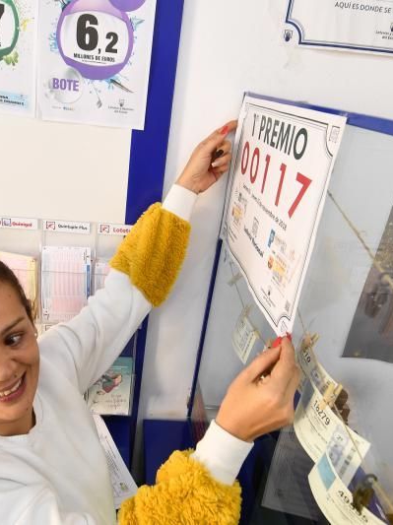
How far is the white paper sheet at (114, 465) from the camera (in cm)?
111.3
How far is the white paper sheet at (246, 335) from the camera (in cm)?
100.1
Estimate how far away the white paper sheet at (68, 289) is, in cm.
110.3
